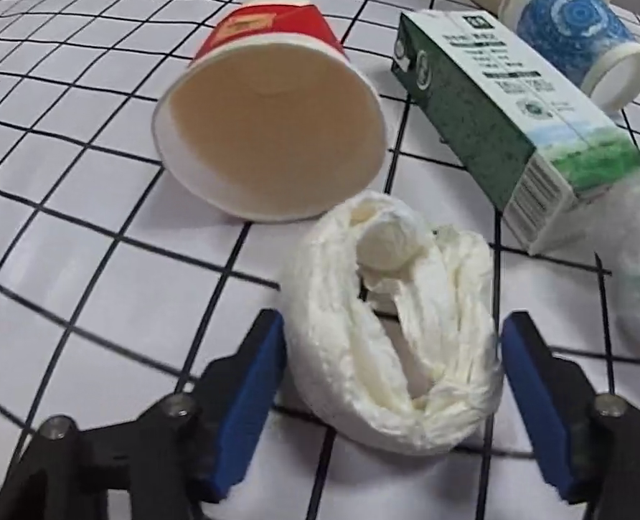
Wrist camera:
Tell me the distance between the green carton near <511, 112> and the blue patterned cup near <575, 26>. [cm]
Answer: In the real scene, the green carton near <511, 112> and the blue patterned cup near <575, 26> are separated by 11.0 cm, point to point.
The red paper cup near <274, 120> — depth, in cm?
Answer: In this image, the depth of the red paper cup near <274, 120> is roughly 13.8 cm.
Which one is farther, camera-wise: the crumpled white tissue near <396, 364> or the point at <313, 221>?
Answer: Between the crumpled white tissue near <396, 364> and the point at <313, 221>, the greater distance from the camera belongs to the point at <313, 221>.
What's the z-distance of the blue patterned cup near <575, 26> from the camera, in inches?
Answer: Seen from the camera, the blue patterned cup near <575, 26> lies at a depth of 7.4 in.
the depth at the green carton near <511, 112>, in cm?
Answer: In this image, the depth of the green carton near <511, 112> is roughly 14.7 cm.
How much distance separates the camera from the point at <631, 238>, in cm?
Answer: The point at <631, 238> lies at roughly 11.9 cm from the camera.
